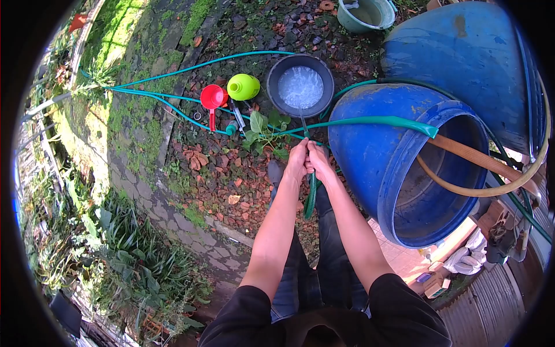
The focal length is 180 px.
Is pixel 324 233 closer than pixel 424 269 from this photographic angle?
Yes

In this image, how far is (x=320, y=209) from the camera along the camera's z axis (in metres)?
0.81

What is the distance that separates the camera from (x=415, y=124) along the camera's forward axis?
0.926ft

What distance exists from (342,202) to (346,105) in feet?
1.24

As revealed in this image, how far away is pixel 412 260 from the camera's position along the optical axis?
4.429 ft

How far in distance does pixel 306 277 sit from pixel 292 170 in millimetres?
334

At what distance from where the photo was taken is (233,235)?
4.789 ft

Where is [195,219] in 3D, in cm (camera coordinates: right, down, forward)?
(-84.2, 38.3, 142.8)

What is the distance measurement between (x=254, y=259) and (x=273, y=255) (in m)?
0.04

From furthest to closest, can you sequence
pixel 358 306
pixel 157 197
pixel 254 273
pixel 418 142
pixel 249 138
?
pixel 157 197, pixel 249 138, pixel 358 306, pixel 254 273, pixel 418 142

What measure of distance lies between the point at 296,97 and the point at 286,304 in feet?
2.90

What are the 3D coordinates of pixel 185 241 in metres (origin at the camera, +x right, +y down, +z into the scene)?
(-1.080, 0.668, 1.568)

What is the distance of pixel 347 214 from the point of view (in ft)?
1.32

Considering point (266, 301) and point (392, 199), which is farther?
point (392, 199)

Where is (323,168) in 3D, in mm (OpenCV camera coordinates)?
(94, -23, 462)

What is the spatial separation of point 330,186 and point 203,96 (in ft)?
2.74

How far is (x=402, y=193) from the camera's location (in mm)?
695

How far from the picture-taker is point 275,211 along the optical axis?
1.387 ft

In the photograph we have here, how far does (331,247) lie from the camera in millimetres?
626

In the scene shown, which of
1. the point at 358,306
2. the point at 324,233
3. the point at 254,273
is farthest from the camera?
the point at 324,233

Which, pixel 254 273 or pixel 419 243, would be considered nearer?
pixel 254 273

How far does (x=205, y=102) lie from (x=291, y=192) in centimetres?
77.8

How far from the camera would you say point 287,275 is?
515 mm
